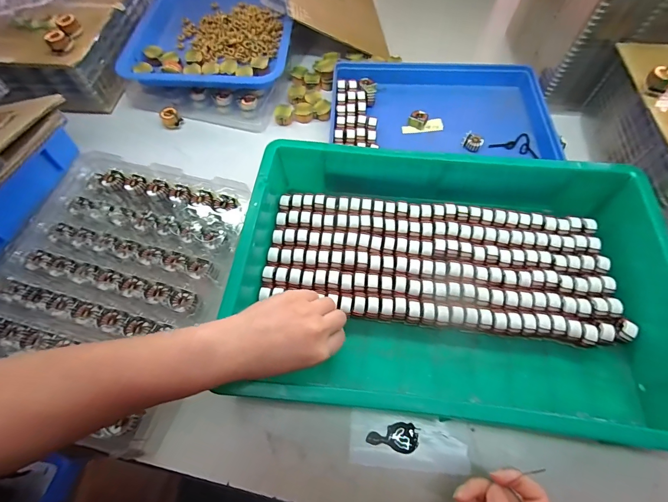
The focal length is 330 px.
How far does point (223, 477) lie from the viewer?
1.030 feet

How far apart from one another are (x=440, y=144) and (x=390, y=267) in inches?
9.37

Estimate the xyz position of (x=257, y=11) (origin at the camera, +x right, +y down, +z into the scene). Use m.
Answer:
(-0.138, -0.429, 0.592)

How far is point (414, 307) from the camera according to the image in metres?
0.359

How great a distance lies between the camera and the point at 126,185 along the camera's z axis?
42.5 cm

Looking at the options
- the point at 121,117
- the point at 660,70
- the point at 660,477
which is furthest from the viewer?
the point at 121,117

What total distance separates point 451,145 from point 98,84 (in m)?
0.576

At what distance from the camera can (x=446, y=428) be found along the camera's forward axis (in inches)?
13.06

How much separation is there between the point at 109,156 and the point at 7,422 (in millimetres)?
382

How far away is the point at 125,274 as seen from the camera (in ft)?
1.241

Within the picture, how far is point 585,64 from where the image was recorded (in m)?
0.482

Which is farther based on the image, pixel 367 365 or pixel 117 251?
pixel 117 251

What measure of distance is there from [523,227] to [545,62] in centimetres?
31.8

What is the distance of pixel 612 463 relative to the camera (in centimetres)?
31.2

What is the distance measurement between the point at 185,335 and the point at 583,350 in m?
0.399

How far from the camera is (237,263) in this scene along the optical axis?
33.5cm

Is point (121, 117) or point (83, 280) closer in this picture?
point (83, 280)

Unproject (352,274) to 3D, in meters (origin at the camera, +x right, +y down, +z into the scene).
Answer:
(0.022, 0.027, 0.379)

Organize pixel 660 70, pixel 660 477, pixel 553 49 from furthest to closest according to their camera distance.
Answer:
pixel 553 49 > pixel 660 70 > pixel 660 477

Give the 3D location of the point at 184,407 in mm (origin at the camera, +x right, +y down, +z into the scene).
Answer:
(-156, 163, 343)

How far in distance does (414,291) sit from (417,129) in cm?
27.8

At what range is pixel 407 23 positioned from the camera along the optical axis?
0.767 metres
